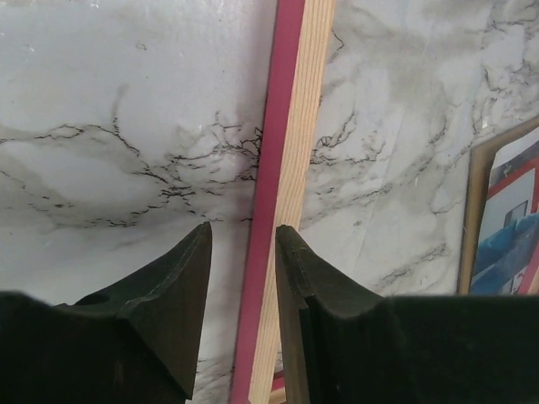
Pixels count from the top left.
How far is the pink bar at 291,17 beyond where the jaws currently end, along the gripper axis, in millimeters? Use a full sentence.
The forward distance from the fingertips along the approach axis to the pink bar at 291,17 is 65 millimeters.
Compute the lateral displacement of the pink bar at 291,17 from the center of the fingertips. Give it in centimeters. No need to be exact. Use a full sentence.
To be in line with the pink bar at 291,17, the fingertips should slide 2 centimeters right.
